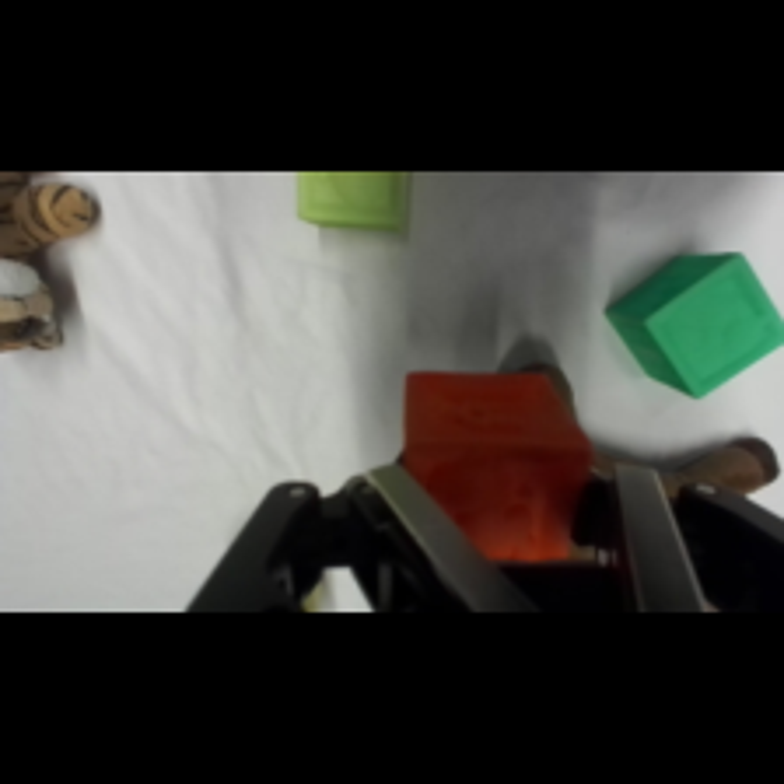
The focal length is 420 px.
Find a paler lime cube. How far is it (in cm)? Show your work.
Position in the image: (355, 197)
Opposite edges: (299, 203), (407, 203)
Span in the image = 407 - 299 = 108 px
Real span ≈ 5.4 cm
Distance = focal length × real span / span in the image = 420 × 5.4 / 108 = 21.0 cm
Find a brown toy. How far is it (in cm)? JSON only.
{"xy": [57, 211], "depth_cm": 24.4}
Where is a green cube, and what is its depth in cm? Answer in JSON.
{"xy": [698, 323], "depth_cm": 21.9}
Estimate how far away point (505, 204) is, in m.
0.25
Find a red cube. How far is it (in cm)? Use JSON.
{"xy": [495, 460], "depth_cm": 12.1}
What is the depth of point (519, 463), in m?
0.12
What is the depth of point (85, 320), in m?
0.28
